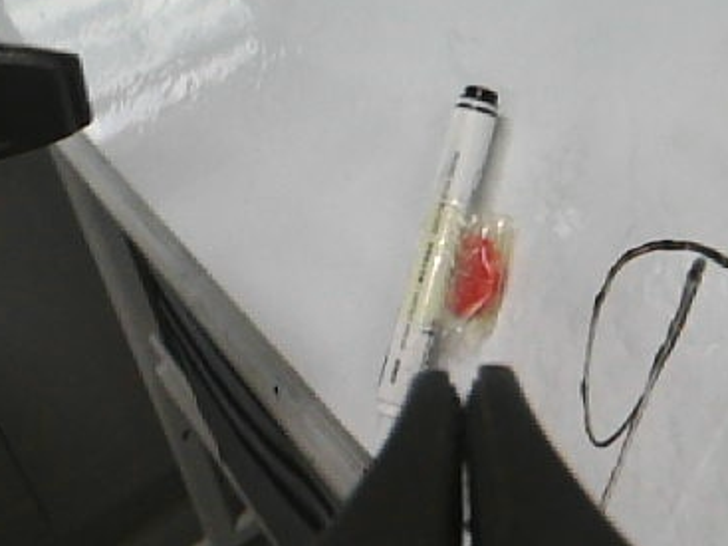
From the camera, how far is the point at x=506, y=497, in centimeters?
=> 8.6
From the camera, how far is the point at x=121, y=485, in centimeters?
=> 137.5
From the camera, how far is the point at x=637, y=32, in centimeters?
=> 30.9
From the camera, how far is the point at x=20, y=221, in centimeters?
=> 109.7
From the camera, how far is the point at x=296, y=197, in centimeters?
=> 43.4
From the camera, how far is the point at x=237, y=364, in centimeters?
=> 43.7
